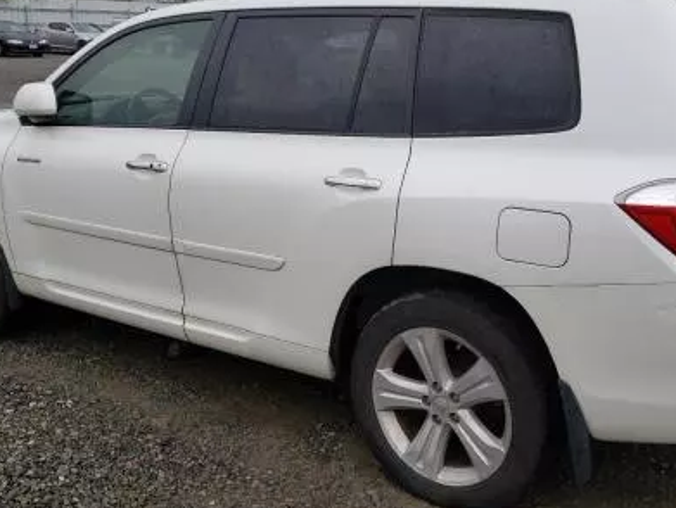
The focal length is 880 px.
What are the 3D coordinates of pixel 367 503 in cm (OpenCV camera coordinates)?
(10, 86, 309)

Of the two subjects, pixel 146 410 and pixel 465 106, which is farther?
pixel 146 410

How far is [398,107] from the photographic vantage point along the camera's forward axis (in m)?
2.98

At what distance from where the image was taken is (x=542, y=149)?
265 cm

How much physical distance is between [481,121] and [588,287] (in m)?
0.66

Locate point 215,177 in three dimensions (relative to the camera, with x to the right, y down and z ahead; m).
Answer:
(-0.46, -0.29, 3.32)

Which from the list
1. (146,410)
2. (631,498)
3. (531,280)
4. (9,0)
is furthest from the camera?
(9,0)

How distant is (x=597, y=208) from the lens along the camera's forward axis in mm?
2469

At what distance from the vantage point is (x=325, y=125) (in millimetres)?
3149

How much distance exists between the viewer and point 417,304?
2862mm

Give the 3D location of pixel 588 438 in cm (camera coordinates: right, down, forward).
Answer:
(75, 55, 264)

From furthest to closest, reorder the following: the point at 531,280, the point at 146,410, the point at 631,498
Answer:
the point at 146,410, the point at 631,498, the point at 531,280

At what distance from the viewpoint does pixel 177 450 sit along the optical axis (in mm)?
3460

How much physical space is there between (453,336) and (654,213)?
2.45 ft

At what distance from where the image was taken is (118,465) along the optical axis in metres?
3.36

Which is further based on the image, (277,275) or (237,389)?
(237,389)

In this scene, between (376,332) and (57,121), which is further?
(57,121)

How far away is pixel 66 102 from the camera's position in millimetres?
4062

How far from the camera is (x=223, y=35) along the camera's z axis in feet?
11.6

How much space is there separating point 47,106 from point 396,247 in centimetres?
192

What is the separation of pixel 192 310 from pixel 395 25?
138 cm

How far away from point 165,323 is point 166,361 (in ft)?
2.24

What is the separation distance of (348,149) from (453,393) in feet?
2.93
